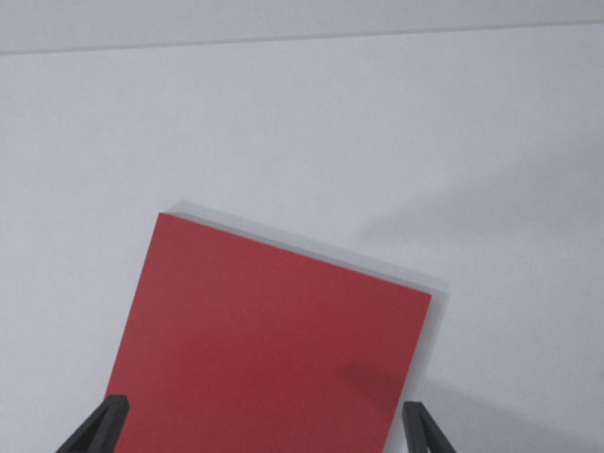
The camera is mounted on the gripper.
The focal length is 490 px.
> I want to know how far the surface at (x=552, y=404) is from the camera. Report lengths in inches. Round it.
It's about 7 in away.
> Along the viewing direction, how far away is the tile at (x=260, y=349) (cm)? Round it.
It's about 18 cm away.
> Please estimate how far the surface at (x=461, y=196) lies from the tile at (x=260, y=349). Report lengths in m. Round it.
My estimate is 0.09 m.
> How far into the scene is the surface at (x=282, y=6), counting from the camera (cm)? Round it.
I'd estimate 18 cm.
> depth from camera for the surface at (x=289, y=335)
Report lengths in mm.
The depth is 178 mm.
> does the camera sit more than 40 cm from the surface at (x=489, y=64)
No.
